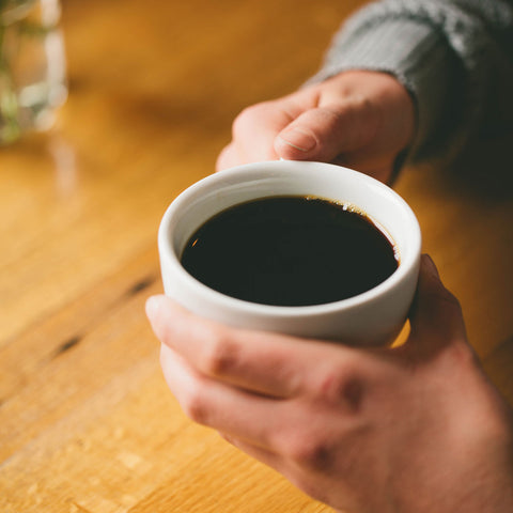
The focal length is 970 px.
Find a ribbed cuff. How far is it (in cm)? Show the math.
Position in the image: (407, 65)
Edges: (353, 26), (453, 127)
Size in the image = sqrt((453 - 353)^2 + (127 - 26)^2) = 142 px
Real size: about 8.0 cm
Depth = focal length * real size / size in the image = 970 * 8.0 / 142 = 54.6 cm
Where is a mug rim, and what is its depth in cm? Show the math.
Position in the image: (278, 308)
Edges: (158, 231), (419, 254)
Size in the image = sqrt((419 - 158)^2 + (254 - 231)^2) = 262 px
Real size: about 9.3 cm
Depth = focal length * real size / size in the image = 970 * 9.3 / 262 = 34.4 cm
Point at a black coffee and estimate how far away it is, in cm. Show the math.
Position in the image: (289, 251)
Edges: (184, 251), (393, 253)
Size in the image = sqrt((393 - 184)^2 + (253 - 251)^2) = 209 px
Real size: about 8.4 cm
Depth = focal length * real size / size in the image = 970 * 8.4 / 209 = 39.0 cm
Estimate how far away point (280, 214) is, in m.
0.401
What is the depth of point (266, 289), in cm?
37.2
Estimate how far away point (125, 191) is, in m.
0.556
